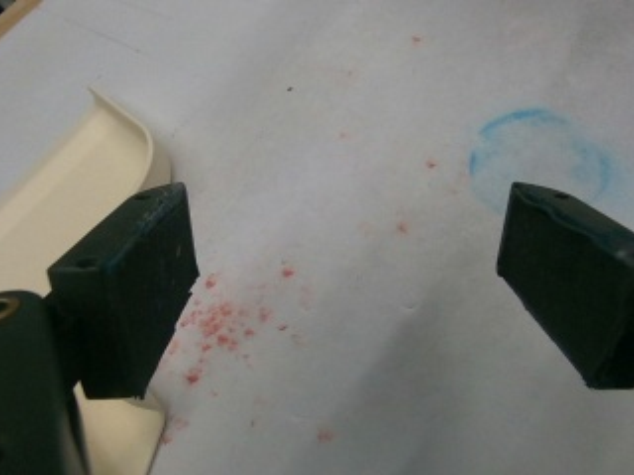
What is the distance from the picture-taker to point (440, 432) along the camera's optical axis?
12.3 cm

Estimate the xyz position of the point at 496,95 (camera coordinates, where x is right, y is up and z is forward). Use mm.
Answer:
(72, 57, 170)

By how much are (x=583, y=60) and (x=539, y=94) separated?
0.023 meters

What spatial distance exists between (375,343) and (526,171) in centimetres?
8.1

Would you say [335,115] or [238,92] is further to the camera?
[238,92]

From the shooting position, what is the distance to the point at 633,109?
150mm

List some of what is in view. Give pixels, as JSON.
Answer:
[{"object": "blue ring", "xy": [543, 157]}]

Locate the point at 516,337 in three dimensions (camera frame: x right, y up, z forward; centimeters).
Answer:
(6.0, -3.0, 12.8)

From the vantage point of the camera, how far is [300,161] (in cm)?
18.6

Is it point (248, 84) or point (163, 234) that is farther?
point (248, 84)

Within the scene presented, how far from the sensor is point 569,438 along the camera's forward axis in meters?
0.113

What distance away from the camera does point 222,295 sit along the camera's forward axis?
0.167 meters

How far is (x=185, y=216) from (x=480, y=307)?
0.306ft

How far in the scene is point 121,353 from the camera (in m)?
0.076

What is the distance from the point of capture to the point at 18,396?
5.5 cm

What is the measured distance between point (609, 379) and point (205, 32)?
0.260 metres

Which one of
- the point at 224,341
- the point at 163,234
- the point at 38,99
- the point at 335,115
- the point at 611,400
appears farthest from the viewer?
the point at 38,99

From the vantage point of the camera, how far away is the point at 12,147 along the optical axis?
260 mm
